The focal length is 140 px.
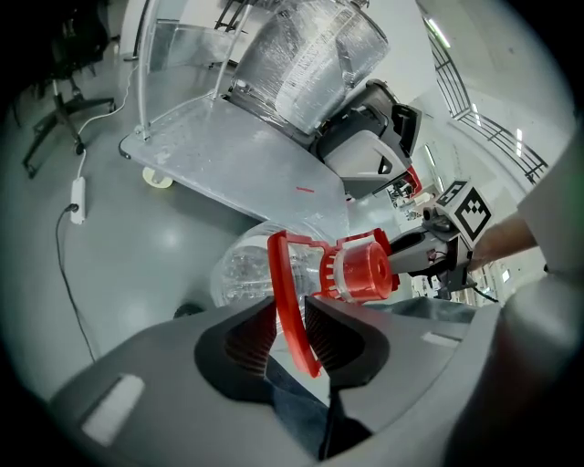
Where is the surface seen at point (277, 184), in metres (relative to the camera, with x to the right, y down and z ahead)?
(-0.061, -0.199, 0.551)

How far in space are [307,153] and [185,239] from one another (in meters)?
0.829

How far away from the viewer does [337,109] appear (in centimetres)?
73.8

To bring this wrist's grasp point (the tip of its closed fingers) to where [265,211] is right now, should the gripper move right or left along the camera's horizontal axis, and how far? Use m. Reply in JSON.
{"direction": "left", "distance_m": 0.103}

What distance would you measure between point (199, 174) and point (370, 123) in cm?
97.9

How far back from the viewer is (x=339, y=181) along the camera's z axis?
38.23 inches

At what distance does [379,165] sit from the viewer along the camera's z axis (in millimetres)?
836

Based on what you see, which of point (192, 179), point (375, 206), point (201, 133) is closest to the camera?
point (192, 179)

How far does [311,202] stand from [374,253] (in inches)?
21.31

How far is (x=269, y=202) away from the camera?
1.615 ft

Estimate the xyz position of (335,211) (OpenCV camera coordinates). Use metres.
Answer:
(0.240, -0.121, 0.750)

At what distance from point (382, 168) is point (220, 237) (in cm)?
111.2

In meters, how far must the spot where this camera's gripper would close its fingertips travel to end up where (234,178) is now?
0.456

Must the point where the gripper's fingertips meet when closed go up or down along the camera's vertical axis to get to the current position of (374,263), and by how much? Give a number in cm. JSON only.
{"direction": "up", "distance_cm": 2.3}

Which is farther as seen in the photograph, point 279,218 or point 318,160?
point 318,160

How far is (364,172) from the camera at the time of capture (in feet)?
3.015

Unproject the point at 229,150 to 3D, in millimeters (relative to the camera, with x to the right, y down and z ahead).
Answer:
(-246, -323, 464)

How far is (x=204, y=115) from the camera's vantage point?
1.451 feet

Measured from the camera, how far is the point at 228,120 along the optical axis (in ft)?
1.698

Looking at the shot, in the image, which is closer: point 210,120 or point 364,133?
point 210,120

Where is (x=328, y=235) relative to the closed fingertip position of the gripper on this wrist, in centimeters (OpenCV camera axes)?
(16.2, -3.9, 52.1)

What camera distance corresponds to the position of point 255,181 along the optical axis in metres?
0.487

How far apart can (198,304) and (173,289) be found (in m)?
0.101

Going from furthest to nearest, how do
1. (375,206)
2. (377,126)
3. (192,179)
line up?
(375,206) > (377,126) > (192,179)

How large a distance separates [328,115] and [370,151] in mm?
374

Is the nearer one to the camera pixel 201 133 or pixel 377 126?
pixel 201 133

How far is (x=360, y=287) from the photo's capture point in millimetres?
122
